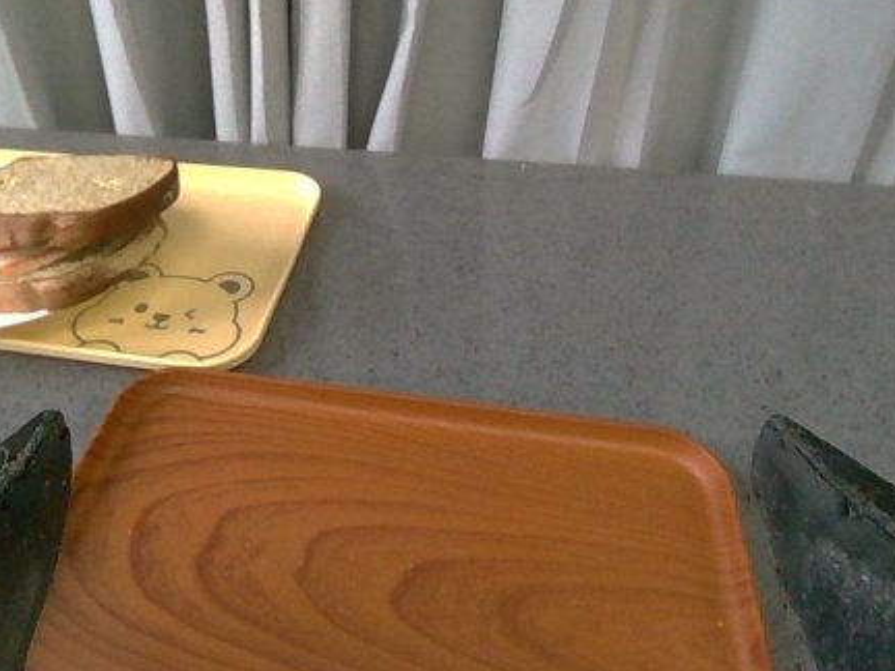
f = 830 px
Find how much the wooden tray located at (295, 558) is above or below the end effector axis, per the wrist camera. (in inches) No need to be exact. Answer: down 9
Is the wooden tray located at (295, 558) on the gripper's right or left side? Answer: left
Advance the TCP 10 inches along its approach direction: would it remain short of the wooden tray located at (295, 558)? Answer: no
